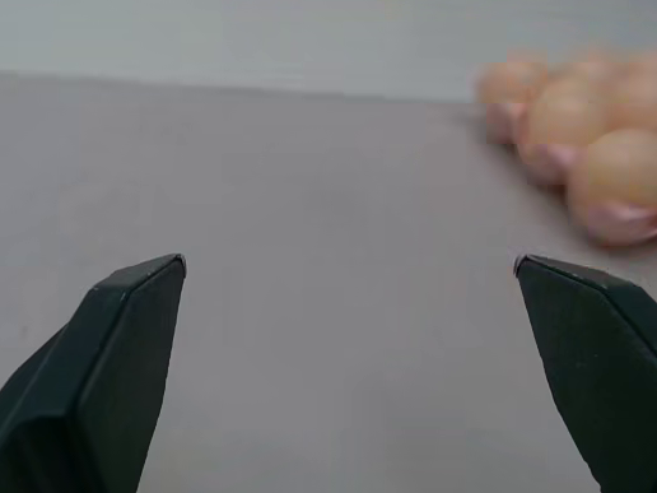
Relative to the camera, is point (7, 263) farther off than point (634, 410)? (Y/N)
Y

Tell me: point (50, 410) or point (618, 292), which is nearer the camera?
point (50, 410)

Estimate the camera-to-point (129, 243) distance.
about 0.200 meters

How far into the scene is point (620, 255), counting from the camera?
about 0.238 meters

